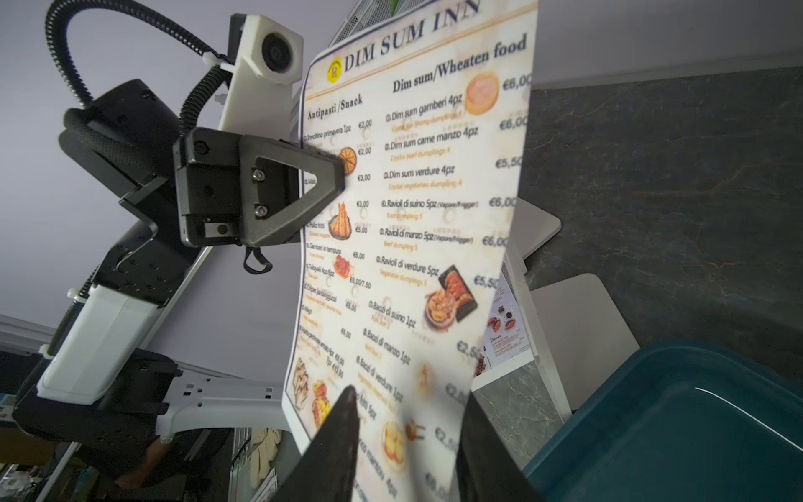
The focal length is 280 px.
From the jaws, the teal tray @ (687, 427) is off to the right as seen in the photo.
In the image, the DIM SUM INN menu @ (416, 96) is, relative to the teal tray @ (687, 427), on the left.
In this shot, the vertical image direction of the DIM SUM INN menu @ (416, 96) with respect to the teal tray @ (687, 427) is up.
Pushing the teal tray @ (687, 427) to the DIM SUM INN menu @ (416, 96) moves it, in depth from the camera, closer
